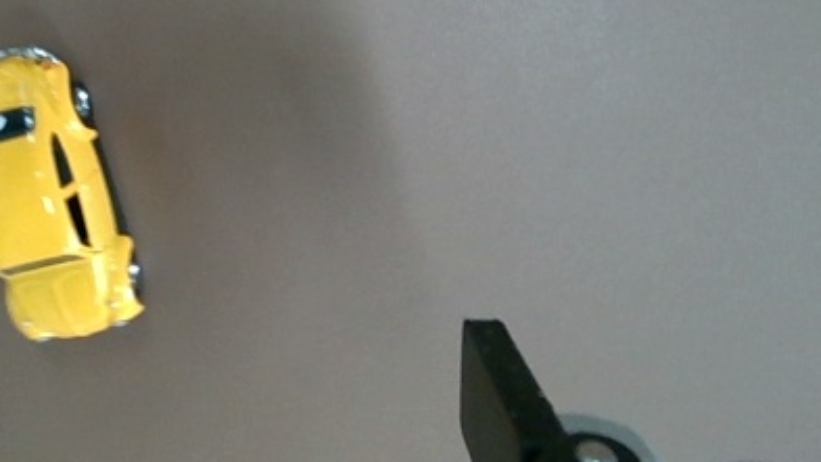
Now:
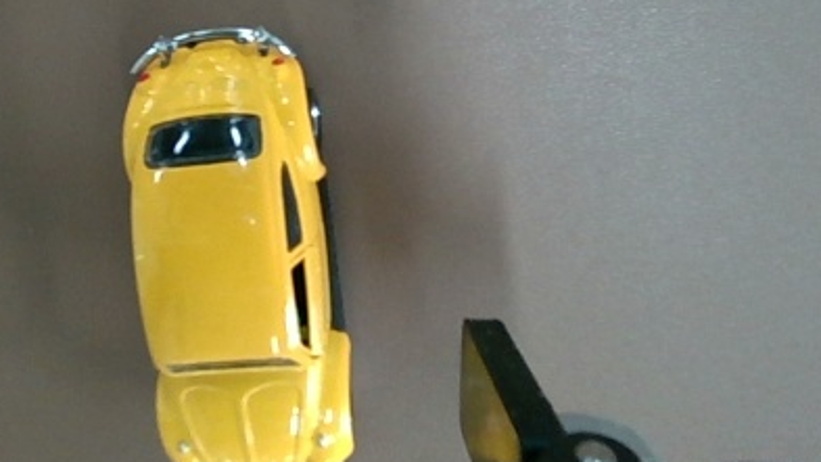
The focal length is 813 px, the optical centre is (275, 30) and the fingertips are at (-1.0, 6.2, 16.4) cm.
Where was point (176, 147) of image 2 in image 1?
out of view
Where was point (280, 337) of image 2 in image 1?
[65, 242]
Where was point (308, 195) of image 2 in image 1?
[78, 149]
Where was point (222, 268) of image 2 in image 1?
[22, 206]
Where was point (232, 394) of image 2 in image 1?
[48, 284]
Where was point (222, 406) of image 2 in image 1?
[44, 293]
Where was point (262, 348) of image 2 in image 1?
[55, 250]
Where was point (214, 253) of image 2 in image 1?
[16, 197]
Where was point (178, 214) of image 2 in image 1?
out of view
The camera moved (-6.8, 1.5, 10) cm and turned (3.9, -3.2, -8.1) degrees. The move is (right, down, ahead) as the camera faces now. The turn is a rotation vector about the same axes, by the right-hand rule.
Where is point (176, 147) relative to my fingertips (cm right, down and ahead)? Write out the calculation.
Same point in image 1: out of view, so can't triangulate
Depth ≈ 17.9 cm
Right of the camera = (x - centre x) * depth / focal length = (176 - 275) * 17.9 / 813 = -2.2 cm
Down from the camera = (y - centre y) * depth / focal length = (147 - 30) * 17.9 / 813 = 2.6 cm
From the fingertips = (right, down, depth) - fingertips = (-2.2, 2.6, 17.9) - (-1.0, 6.2, 16.4) = (-1.2, -3.6, 1.5) cm
If I closed now, would that point be between the fingertips? no
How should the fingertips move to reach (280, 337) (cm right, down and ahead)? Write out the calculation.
Same point in image 1: (65, 242)
Lens distortion: small
With the camera's turn undone = (65, 242) rotated by (-3.9, 3.2, 8.1) degrees = (78, 270)
Parallax in x = 78 - 280 = -202 px
Pixels from centre = 78 - 275 = -197 px
Depth = (focal length * move right - pixels from centre * move ahead) / parallax = (813 * (-6.8) - (-197) * 10) / (-202) = (-5528.4 - (-1970)) / (-202) = -3558.4 / (-202) = 17.6 cm
Right of the camera = (x - centre x) * depth / focal length = (280 - 275) * 17.6 / 813 = 0.1 cm
Down from the camera = (y - centre y) * depth / focal length = (337 - 30) * 17.6 / 813 = 6.6 cm
From the fingertips = (right, down, depth) - fingertips = (0.1, 6.6, 17.6) - (-1.0, 6.2, 16.4) = (1.1, 0.4, 1.2) cm
If I closed now, would that point be between the fingertips? maybe
